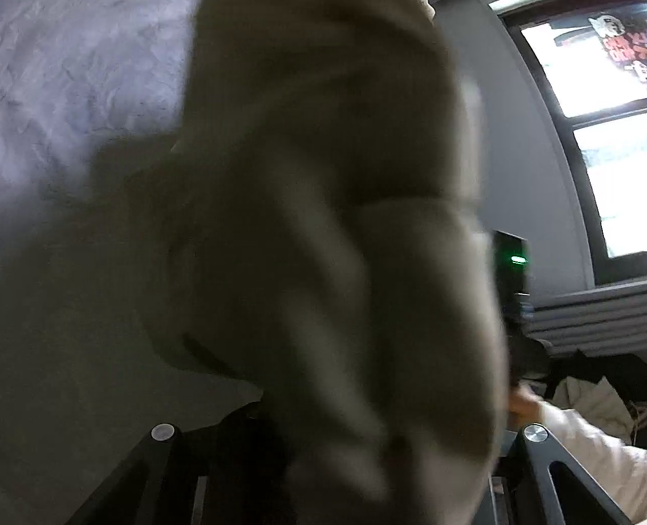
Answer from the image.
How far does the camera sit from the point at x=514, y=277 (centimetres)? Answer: 23.1
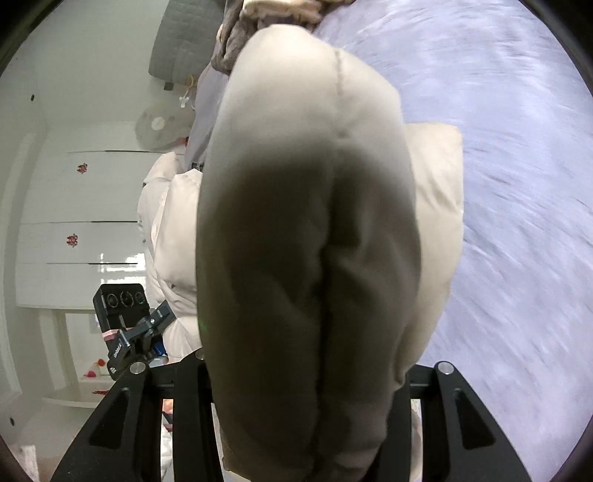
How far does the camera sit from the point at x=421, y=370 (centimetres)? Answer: 6.9
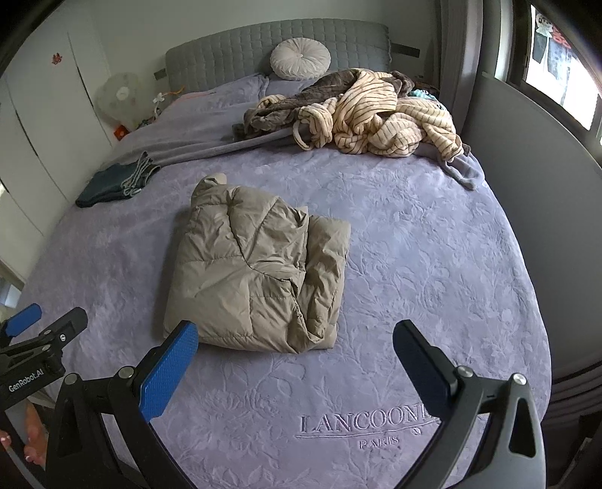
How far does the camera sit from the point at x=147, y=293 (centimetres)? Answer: 43.5
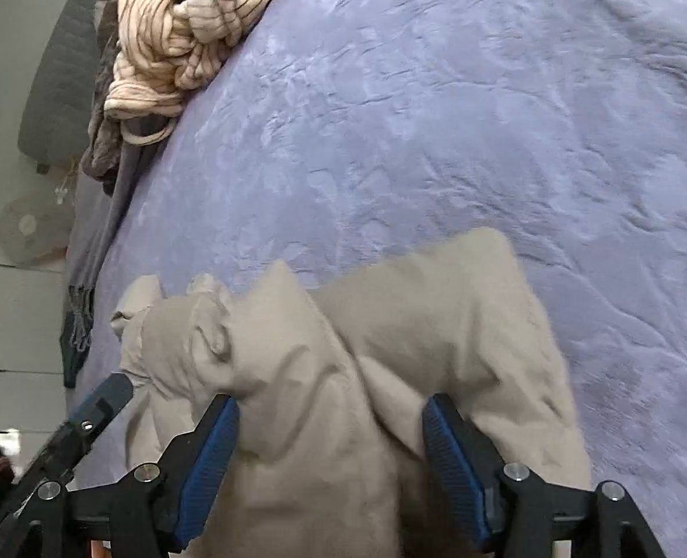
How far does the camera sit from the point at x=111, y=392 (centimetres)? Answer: 16.4
